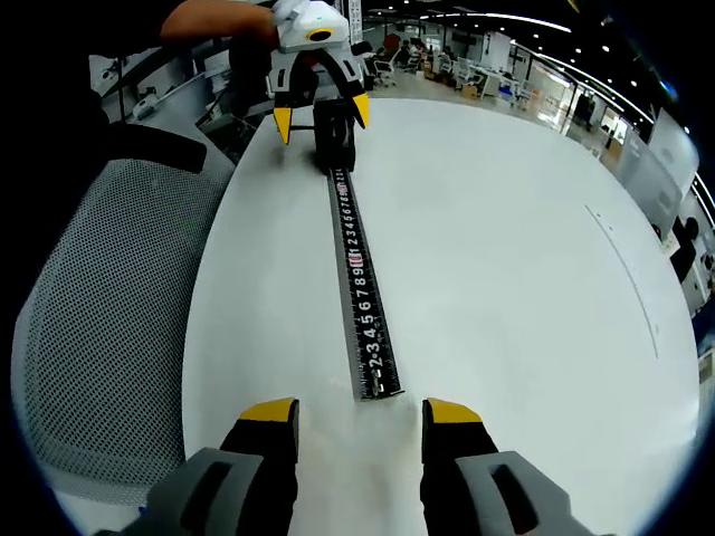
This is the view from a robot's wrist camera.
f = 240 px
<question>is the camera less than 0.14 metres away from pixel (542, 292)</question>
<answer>no</answer>
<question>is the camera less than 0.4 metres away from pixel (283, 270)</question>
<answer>yes</answer>
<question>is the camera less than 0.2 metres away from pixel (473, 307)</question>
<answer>yes</answer>
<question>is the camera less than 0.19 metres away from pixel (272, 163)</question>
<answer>no</answer>
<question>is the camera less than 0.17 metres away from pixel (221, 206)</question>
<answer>no</answer>
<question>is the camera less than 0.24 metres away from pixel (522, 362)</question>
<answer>yes</answer>
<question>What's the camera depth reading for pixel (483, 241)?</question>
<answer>0.208 metres</answer>
